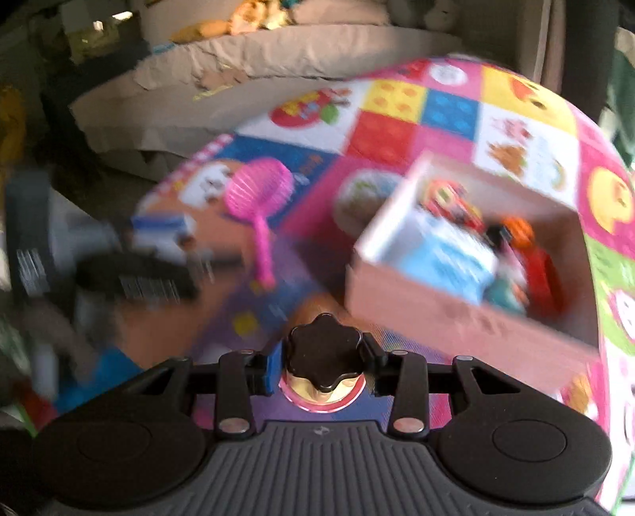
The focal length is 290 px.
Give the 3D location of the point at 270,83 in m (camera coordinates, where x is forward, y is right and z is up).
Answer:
(1.122, -0.220, 0.819)

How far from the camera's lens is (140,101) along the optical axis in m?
1.383

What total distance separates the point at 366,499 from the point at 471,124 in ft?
1.696

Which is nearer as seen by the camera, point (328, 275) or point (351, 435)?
point (351, 435)

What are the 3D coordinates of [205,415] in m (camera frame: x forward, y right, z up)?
(0.188, -0.085, -0.109)

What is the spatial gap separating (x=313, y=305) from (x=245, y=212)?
5.50 inches

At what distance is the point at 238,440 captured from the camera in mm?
52

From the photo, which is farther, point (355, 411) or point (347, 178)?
point (347, 178)

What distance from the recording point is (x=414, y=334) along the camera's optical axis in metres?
0.217

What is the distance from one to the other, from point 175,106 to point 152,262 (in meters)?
1.336

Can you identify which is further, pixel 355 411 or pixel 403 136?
pixel 403 136

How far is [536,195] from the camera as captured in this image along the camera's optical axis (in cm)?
25.8

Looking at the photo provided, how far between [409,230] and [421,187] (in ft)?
0.263

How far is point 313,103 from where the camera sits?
47.1cm

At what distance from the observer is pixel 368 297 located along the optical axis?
0.712ft

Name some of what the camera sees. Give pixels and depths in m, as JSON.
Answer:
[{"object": "black scalloped cap", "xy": [324, 351], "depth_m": 0.122}, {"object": "pink box", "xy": [457, 314], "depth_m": 0.177}]

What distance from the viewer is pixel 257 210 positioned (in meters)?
0.321

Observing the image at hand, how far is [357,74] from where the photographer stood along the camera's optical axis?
105.6cm
